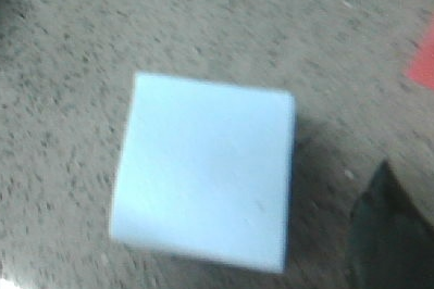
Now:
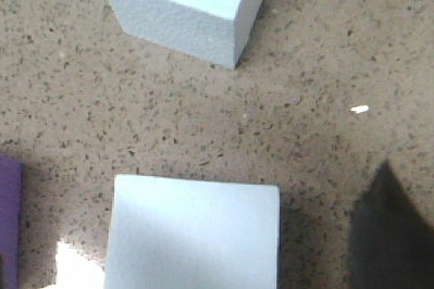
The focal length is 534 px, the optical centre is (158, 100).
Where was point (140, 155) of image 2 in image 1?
out of view
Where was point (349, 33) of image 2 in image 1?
[66, 36]
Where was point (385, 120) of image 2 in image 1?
[91, 116]
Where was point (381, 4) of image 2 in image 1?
[95, 10]
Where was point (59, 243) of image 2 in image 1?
out of view
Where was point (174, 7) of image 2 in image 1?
out of view
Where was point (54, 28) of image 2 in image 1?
out of view
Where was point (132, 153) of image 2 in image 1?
out of view
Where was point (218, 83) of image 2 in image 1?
out of view
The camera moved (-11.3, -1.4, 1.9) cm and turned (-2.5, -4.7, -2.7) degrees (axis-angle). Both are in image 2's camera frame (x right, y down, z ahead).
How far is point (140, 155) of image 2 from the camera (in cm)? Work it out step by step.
Match in image 1: out of view, so can't triangulate
Estimated depth ≈ 25.2 cm
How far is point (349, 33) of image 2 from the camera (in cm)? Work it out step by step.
Match in image 1: (66, 36)
Lens distortion: small
Corrected for the turn = (66, 36) rotated by (2.5, 4.7, 2.7) degrees = (114, 10)
Shift in x = 114 - 349 = -235 px
Pixels from centre = 114 - 158 = -44 px
Depth = (focal length · move right - pixels from centre · move ahead) / shift = (534 · (-11.3) - (-44) · 1.9) / (-235) = (-6034.2 - (-83.6)) / (-235) = -5950.6 / (-235) = 25.3 cm
